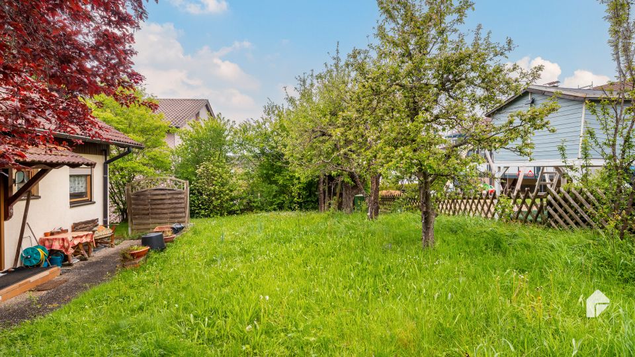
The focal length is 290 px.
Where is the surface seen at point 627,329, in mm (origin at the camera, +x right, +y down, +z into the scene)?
(2285, 1115, 2162)

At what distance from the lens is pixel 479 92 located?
16.9 ft

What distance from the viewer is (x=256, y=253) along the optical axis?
211 inches

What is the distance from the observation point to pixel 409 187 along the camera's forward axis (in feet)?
19.6

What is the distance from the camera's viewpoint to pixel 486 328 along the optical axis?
260cm

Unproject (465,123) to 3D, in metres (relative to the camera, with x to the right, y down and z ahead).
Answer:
(2.53, -0.94, 4.99)

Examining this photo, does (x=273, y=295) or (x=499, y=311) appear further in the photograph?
(x=273, y=295)

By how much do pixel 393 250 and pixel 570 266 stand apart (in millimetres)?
2315

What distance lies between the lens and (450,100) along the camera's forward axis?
17.2 feet

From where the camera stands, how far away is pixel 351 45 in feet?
23.9

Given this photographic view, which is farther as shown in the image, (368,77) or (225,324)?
(368,77)

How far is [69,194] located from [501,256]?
10.3 meters

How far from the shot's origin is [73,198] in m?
8.62

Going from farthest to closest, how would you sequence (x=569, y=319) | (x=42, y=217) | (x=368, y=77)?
(x=42, y=217) → (x=368, y=77) → (x=569, y=319)

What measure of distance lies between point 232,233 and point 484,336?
625 cm

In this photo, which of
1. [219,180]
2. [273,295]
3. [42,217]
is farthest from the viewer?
[219,180]

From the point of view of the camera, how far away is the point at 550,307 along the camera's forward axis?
2557mm

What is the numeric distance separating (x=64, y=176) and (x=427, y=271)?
30.6 ft

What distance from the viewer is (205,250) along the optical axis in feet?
20.8

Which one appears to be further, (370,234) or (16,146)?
(370,234)

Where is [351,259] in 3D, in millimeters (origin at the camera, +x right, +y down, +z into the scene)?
(534, 1271, 4598)

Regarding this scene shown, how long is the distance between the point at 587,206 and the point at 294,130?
25.6 ft

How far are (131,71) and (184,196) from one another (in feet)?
27.3
